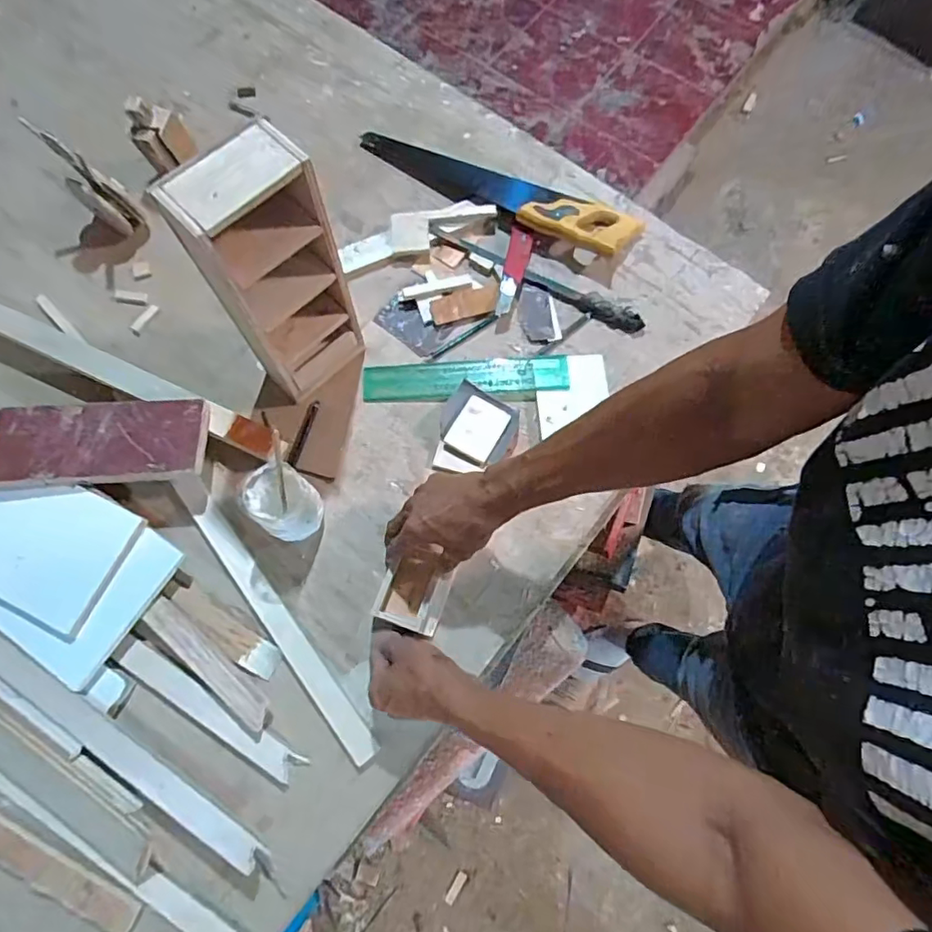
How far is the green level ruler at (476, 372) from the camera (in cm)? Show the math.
Edge pixels: (362, 388), (570, 376)
Physical span across the line of sight: about 25.7 cm
Apparent span = sqrt((570 - 362)^2 + (388 - 376)^2) = 208 px
Focal length: about 550 px
Depth = focal length * physical span / apparent span = 550 * 25.7 / 208 = 68.0 cm
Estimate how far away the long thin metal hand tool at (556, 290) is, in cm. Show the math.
Edge pixels: (432, 234), (645, 324)
Physical span across the line of sight: about 30.5 cm
Apparent span = sqrt((645 - 432)^2 + (324 - 234)^2) = 231 px
Depth = focal length * physical span / apparent span = 550 * 30.5 / 231 = 72.6 cm
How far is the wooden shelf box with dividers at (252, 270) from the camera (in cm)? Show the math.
Edge pixels: (210, 149), (351, 360)
Physical span across the line of sight: about 25.6 cm
Apparent span = sqrt((351 - 210)^2 + (360 - 149)^2) = 254 px
Depth = focal length * physical span / apparent span = 550 * 25.6 / 254 = 55.4 cm
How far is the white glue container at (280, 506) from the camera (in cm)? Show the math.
Edge pixels: (251, 473), (316, 532)
Physical span across the line of sight: about 9.5 cm
Apparent span = sqrt((316 - 251)^2 + (532 - 473)^2) = 88 px
Depth = focal length * physical span / apparent span = 550 * 9.5 / 88 = 59.4 cm
